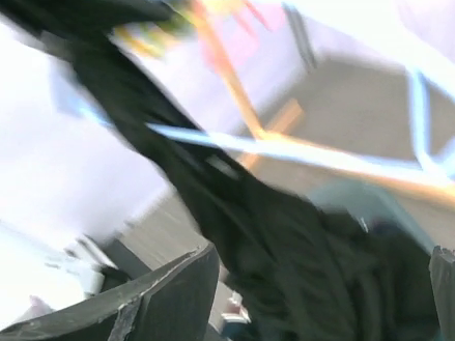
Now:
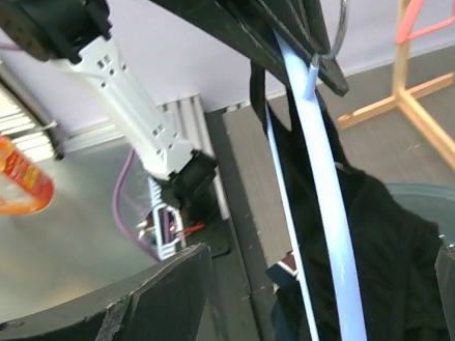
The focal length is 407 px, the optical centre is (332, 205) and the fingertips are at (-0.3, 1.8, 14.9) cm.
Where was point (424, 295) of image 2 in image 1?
[346, 250]
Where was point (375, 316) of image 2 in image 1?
[317, 290]
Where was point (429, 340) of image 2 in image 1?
[370, 283]
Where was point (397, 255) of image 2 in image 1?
[310, 229]
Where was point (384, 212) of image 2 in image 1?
[279, 204]
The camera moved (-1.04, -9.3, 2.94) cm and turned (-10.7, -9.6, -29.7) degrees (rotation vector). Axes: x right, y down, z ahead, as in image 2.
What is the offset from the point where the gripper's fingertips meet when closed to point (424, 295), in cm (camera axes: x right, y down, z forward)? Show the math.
In image 1: (346, 250)
Lens distortion: small
Without the rotation = (346, 250) rotated by (10.7, 9.6, 29.7) degrees = (407, 196)
Disparity in y = 196 − 295 = -99 px
Pixels from centre = 196 − 205 = -9 px
Depth = (focal length × move down − pixels from centre × move ahead) / disparity = (407 × (-9.3) − (-9) × 2.94) / (-99) = (-3785.1 − (-26.46)) / (-99) = -3758.64 / (-99) = 38.0 cm
Right of the camera = (x − centre x) × depth / focal length = (424 − 332) × 38.0 / 407 = 8.6 cm
Down from the camera = (y − centre y) × depth / focal length = (295 − 205) × 38.0 / 407 = 8.4 cm
Offset = (right, down, depth) − fingertips = (8.6, 8.4, 38.0) − (-0.3, 1.8, 14.9) = (8.9, 6.6, 23.1) cm
Would the fingertips close on that exact spot? no
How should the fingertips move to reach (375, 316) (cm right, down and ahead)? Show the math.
In image 1: (317, 290)
Lens distortion: small
Without the rotation = (317, 290) rotated by (10.7, 9.6, 29.7) degrees = (362, 215)
Disparity in y = 215 − 316 = -101 px
Pixels from centre = 215 − 205 = 10 px
Depth = (focal length × move down − pixels from centre × move ahead) / disparity = (407 × (-9.3) − 10 × 2.94) / (-101) = (-3785.1 − 29.4) / (-101) = -3814.5 / (-101) = 37.8 cm
Right of the camera = (x − centre x) × depth / focal length = (375 − 332) × 37.8 / 407 = 4.0 cm
Down from the camera = (y − centre y) × depth / focal length = (316 − 205) × 37.8 / 407 = 10.3 cm
Offset = (right, down, depth) − fingertips = (4.0, 10.3, 37.8) − (-0.3, 1.8, 14.9) = (4.3, 8.5, 22.9) cm
Would the fingertips close on that exact spot? no
